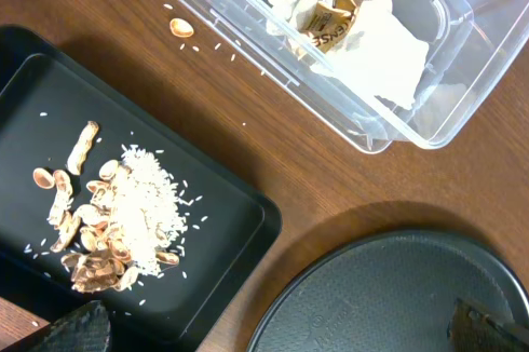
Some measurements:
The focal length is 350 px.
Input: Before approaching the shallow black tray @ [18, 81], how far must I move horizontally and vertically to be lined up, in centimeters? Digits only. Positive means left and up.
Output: [22.4, 2.9]
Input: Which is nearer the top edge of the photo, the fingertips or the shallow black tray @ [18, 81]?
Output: the shallow black tray @ [18, 81]
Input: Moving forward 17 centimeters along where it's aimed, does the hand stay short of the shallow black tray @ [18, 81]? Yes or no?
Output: yes
